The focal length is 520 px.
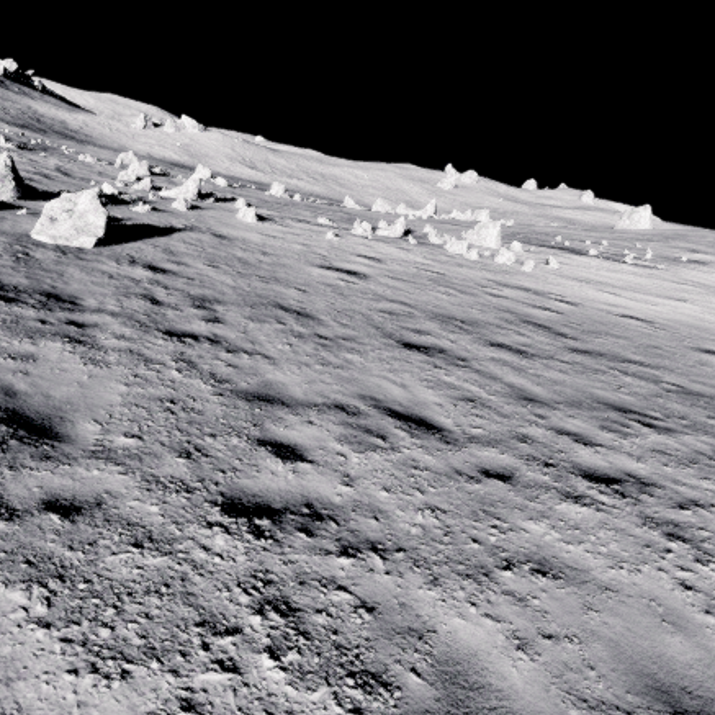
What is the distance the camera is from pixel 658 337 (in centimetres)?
1389

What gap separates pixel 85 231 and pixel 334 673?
38.8ft

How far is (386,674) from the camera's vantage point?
10.1 feet

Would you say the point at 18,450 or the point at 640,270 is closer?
the point at 18,450

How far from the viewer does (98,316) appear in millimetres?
7602

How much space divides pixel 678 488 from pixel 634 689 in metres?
3.57

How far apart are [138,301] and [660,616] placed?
806cm

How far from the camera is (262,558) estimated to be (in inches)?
147

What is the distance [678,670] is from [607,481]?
8.62ft

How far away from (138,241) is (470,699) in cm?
1310

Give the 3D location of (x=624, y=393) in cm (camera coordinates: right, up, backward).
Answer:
(458, -62, -933)

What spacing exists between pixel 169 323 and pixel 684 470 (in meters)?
7.39

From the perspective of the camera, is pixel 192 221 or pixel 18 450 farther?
pixel 192 221

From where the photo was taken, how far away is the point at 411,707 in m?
2.94

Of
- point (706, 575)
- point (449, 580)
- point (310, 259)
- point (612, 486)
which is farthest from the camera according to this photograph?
point (310, 259)

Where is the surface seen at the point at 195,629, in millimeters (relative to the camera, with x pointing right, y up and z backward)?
(-966, -1610, -3064)

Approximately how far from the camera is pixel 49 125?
65.9 metres

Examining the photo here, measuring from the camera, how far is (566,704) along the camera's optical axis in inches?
126

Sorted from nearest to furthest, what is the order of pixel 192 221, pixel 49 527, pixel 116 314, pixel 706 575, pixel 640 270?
pixel 49 527 < pixel 706 575 < pixel 116 314 < pixel 192 221 < pixel 640 270

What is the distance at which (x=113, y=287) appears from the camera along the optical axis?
914cm

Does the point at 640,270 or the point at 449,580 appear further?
the point at 640,270

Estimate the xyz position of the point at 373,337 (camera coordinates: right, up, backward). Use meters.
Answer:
(0.27, 0.36, -9.49)

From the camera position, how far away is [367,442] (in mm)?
5746
